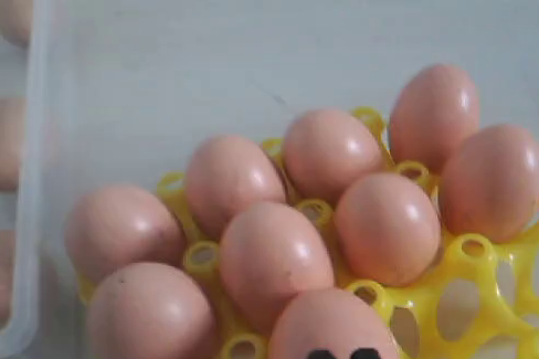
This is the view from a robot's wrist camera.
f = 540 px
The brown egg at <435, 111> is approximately 4.7 cm in width.
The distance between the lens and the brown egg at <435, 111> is 23.4 cm.
